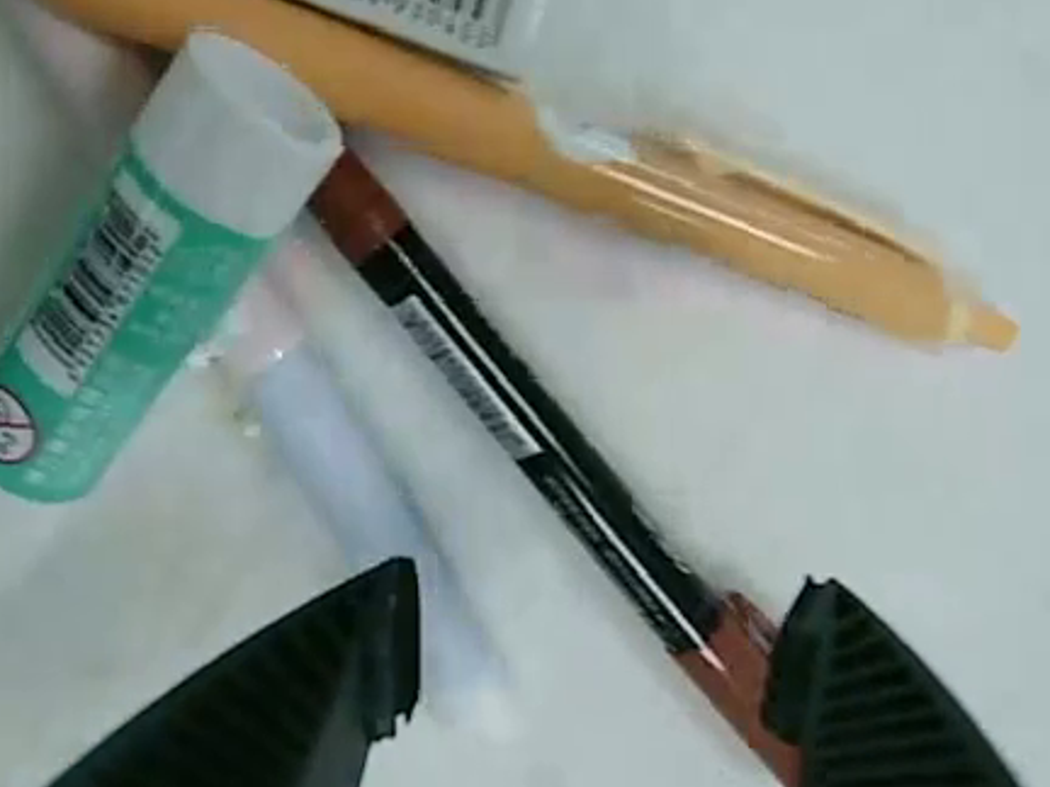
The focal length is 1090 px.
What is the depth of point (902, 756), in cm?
9.7
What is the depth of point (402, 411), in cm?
17.5
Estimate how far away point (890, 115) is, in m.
0.166
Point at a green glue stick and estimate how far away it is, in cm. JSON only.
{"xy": [229, 149], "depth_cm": 13.0}
